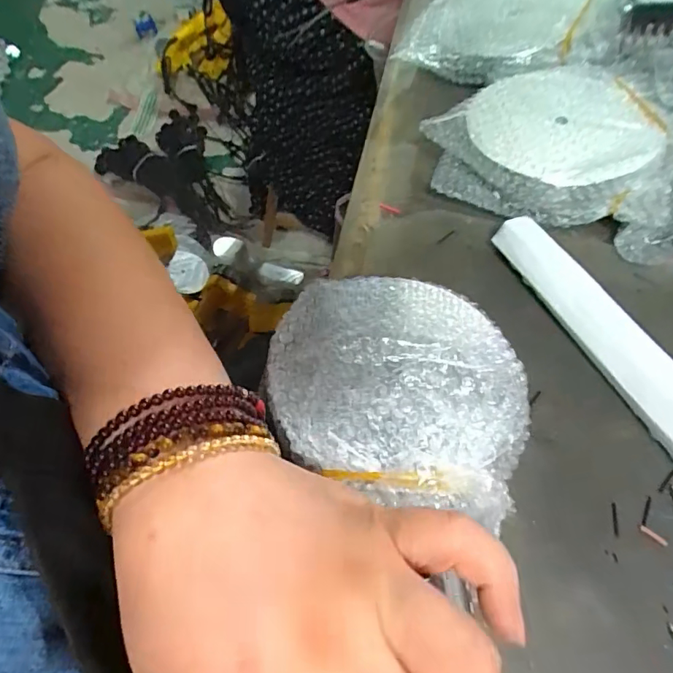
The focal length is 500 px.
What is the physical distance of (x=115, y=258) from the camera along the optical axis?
25.6cm

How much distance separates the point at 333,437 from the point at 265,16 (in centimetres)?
72.3

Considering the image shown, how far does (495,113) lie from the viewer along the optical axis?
12.92 inches

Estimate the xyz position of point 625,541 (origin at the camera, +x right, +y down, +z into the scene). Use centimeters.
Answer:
(12.8, 9.0, 22.1)

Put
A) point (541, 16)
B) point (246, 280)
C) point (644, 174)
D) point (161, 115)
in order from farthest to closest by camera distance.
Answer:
1. point (161, 115)
2. point (246, 280)
3. point (541, 16)
4. point (644, 174)

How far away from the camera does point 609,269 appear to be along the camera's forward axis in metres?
0.301

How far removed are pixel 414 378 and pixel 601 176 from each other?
17.2cm

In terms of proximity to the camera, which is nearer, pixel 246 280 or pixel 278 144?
pixel 278 144

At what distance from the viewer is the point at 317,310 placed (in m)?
0.259

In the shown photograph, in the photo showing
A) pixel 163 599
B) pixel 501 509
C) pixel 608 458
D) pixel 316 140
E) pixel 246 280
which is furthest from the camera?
pixel 246 280

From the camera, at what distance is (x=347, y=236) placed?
1.013 ft

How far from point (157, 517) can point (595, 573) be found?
184 mm

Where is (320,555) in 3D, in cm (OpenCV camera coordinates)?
(-0.5, 6.3, 14.3)

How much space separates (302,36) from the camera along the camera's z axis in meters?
0.738

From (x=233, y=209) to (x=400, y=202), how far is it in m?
0.983

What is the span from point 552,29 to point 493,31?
4.5 centimetres

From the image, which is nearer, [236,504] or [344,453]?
[236,504]

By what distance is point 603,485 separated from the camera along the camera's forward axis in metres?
0.235

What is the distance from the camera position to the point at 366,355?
0.235 meters

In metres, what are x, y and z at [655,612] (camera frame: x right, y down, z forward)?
(0.133, 0.115, 0.208)

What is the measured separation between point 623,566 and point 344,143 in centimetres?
81.9

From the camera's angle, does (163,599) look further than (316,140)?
No

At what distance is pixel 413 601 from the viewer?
5.26 inches
